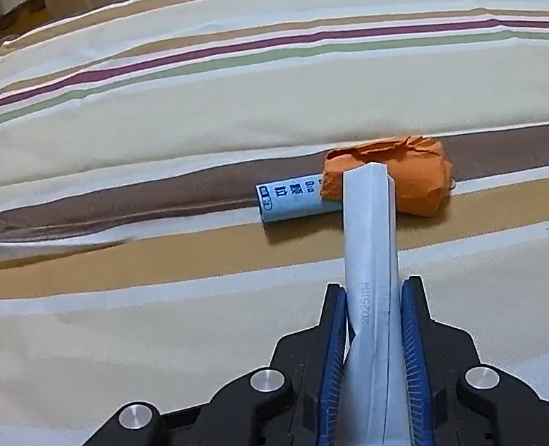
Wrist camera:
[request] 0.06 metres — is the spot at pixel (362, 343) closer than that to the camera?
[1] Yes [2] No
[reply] 2
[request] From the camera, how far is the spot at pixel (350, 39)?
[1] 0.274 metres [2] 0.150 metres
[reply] 1
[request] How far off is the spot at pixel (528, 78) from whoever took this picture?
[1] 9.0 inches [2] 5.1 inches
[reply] 1
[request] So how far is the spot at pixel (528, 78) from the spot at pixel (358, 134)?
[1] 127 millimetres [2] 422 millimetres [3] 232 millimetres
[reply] 1
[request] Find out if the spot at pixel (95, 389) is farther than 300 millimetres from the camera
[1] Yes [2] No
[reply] 2
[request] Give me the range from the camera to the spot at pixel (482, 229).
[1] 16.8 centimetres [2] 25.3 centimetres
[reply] 1
